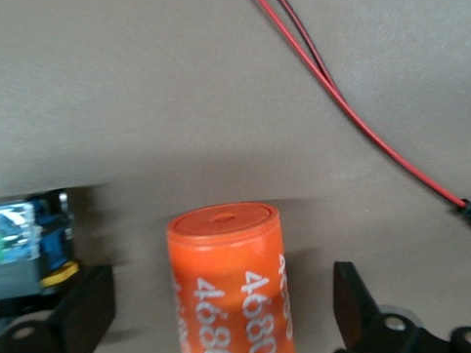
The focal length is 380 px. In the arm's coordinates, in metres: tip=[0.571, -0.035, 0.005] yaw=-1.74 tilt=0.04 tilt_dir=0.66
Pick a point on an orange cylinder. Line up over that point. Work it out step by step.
Orange cylinder: at (225, 248)
Spot straight below the gripper: (225, 273)
Offset right in the image ~ 0.003 m
Offset up in the image ~ 0.024 m
Image right, in the arm's axes = (cos(yaw), sin(yaw)) = (cos(-1.74), sin(-1.74)) = (-0.168, -0.986)
Image up, in the arm's axes = (-sin(yaw), cos(yaw)) = (0.986, -0.168)
Move = offset right * image right + offset up * image up = 0.003 * (-0.168, -0.986) + 0.024 * (0.986, -0.168) = (0.023, -0.007) m
Goal = tip + move = (0.571, -0.035) + (0.023, -0.007) = (0.594, -0.042) m
Distance to move = sqrt(0.023**2 + (-0.007)**2) = 0.024 m
Lined up before moving (within 0.02 m)? 0.024 >= 0.02, so no
